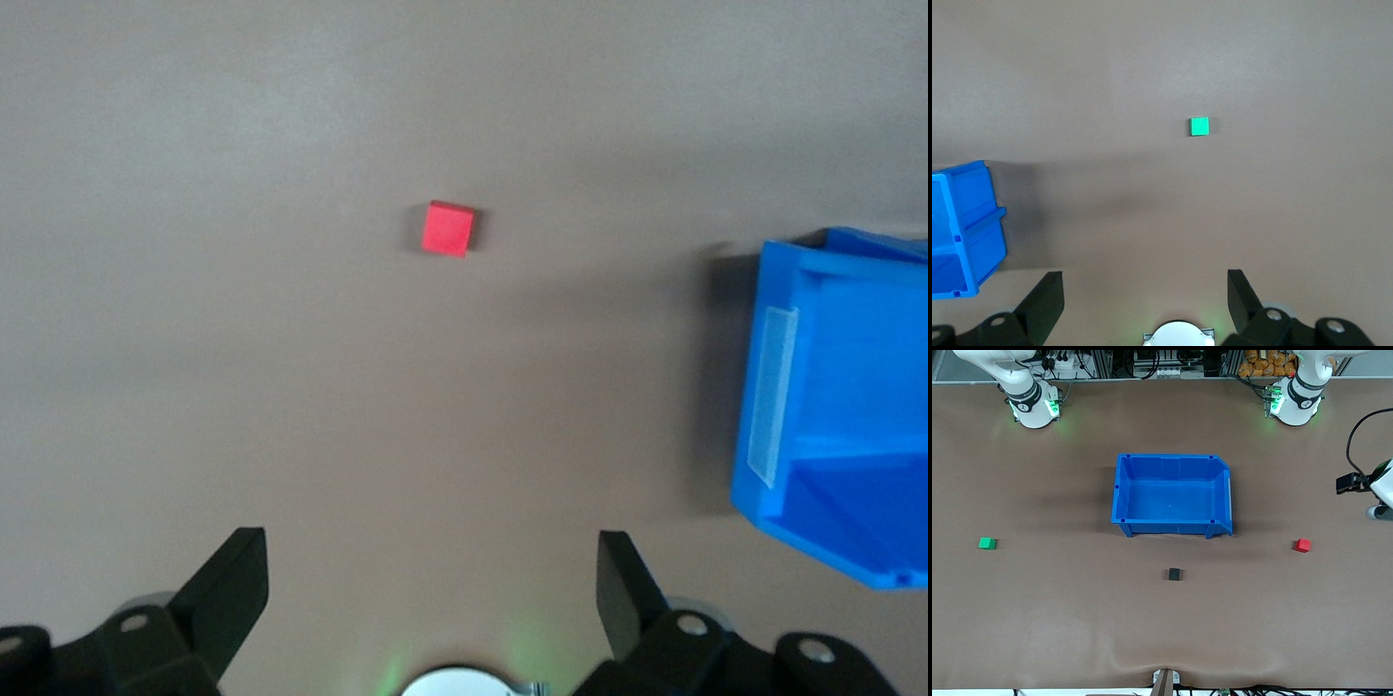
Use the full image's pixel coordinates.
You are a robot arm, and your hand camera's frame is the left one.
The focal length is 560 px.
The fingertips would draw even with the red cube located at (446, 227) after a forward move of 27.3 cm.
